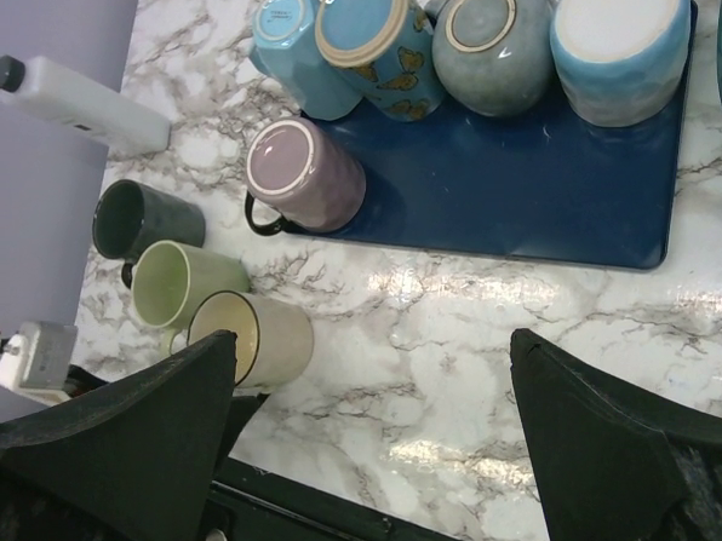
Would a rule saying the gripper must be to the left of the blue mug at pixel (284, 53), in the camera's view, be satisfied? no
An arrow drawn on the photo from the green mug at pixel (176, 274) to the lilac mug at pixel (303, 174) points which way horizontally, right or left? right
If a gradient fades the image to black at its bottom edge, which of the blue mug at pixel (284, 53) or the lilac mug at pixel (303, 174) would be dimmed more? the lilac mug
